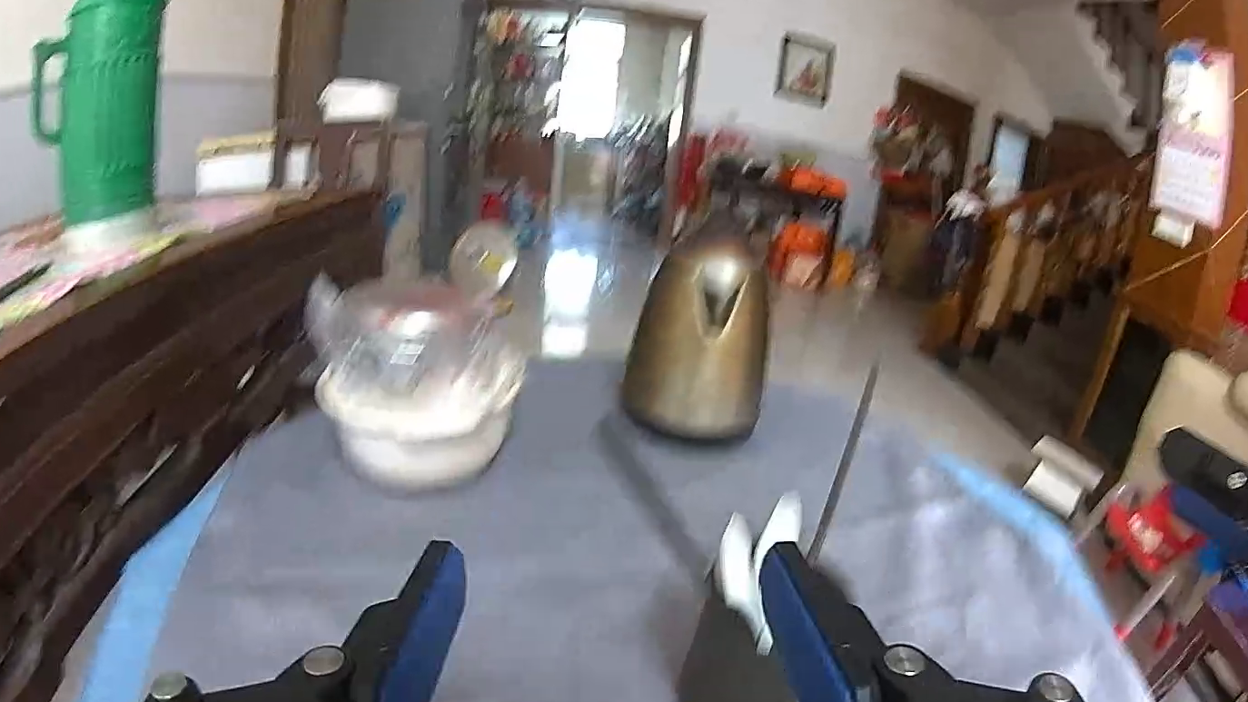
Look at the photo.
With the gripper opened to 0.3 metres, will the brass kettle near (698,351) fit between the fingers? yes
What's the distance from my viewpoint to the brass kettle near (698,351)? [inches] It's 21.1 inches away.
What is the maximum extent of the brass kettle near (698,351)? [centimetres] Looks like 21.7 centimetres.
